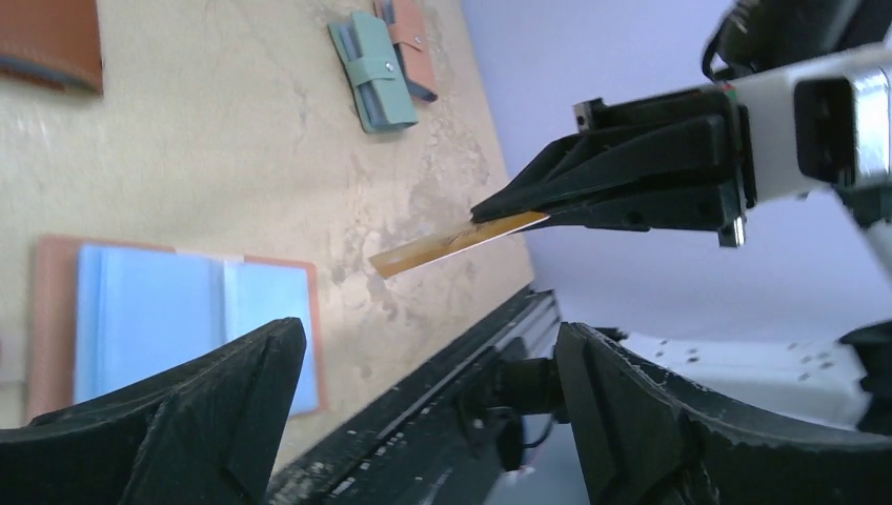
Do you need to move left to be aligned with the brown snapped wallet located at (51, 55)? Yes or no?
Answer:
Yes
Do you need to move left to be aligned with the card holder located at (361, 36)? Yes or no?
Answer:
Yes
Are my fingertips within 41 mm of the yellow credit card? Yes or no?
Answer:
No
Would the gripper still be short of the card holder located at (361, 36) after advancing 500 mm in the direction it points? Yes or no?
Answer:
No
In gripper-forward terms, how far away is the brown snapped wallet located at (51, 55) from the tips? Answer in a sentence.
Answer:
Along the tool axis, the brown snapped wallet located at (51, 55) sits beyond the tool tip by 122 mm.
